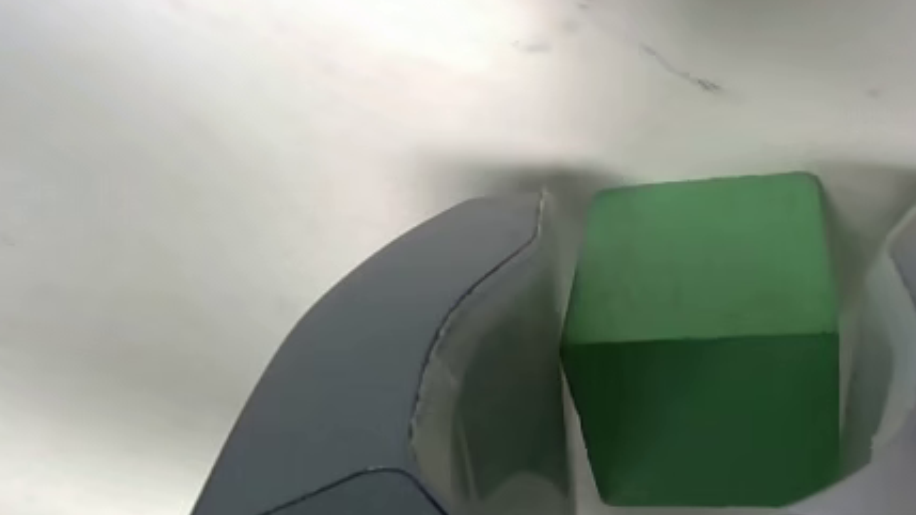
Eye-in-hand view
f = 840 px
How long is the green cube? about 53 millimeters
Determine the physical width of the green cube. about 37 millimeters
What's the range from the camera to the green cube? about 119 millimeters
